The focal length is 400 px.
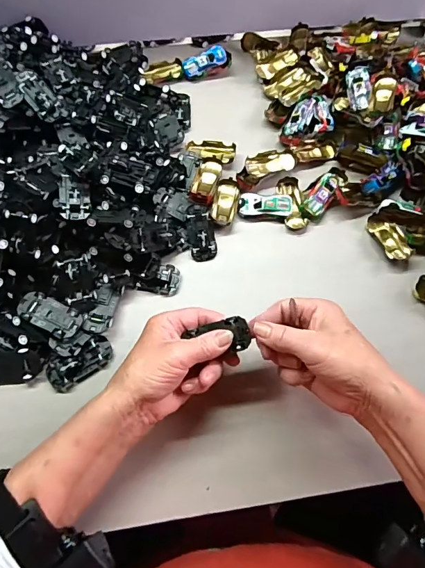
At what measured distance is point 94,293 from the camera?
0.419 m

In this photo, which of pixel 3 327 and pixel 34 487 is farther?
pixel 3 327

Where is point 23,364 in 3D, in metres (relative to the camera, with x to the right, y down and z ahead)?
(-0.184, 0.077, 0.399)

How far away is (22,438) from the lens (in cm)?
39.4

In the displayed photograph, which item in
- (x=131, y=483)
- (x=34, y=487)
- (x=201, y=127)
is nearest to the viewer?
(x=34, y=487)

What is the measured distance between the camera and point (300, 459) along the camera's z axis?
14.86 inches

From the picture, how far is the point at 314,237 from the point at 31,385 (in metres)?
0.340

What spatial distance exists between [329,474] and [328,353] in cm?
12.3

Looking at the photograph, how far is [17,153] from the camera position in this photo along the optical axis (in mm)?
478

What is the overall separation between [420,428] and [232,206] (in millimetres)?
293

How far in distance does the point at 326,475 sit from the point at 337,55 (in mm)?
504

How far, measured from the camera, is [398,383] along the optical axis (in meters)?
0.312

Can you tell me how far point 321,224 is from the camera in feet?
1.566

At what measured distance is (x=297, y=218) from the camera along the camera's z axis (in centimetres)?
47.2

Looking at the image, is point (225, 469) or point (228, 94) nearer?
point (225, 469)

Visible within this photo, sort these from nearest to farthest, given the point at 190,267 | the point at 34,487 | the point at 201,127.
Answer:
the point at 34,487 < the point at 190,267 < the point at 201,127

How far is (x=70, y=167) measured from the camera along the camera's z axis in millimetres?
410

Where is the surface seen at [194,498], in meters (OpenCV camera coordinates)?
(-0.016, 0.189, 0.377)

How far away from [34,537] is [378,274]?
15.55 inches

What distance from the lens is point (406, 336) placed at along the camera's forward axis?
1.369 feet

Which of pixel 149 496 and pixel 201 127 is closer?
pixel 149 496

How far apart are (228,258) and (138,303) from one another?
0.367 feet

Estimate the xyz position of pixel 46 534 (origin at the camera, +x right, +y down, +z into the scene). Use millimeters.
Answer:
(-121, 182, 310)
